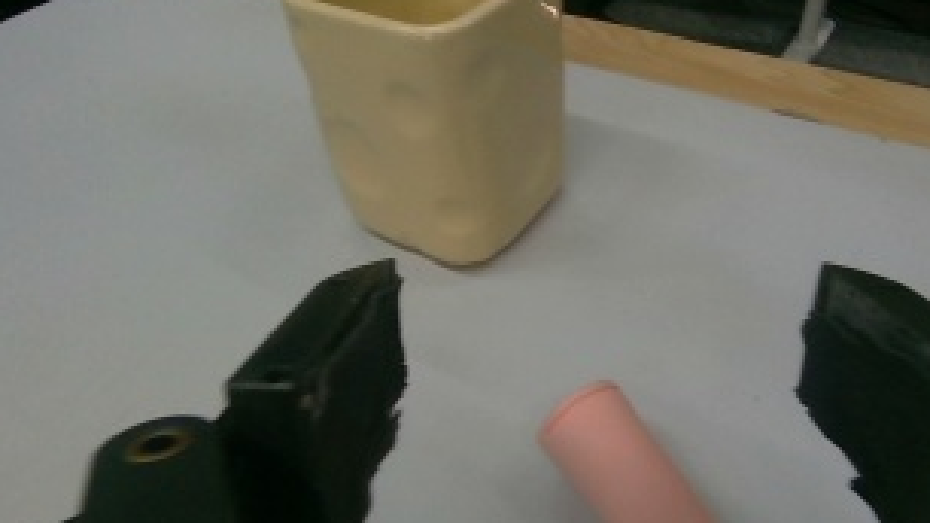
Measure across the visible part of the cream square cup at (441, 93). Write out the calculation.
True span ≈ 9.5 cm
Opposite edges: (313, 97), (560, 91)
Apparent span = √((560 − 313)² + (97 − 91)²) = 247 px
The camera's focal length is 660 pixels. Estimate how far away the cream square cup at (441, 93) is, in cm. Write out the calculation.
Depth = focal length × true span ÷ apparent span = 660 × 9.5 ÷ 247 = 25.4 cm
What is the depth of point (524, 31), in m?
0.234
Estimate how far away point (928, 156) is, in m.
0.326
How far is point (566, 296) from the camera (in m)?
0.273
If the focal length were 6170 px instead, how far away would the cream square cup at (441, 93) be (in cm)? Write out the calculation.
Depth = focal length × true span ÷ apparent span = 6170 × 9.5 ÷ 247 = 237.3 cm
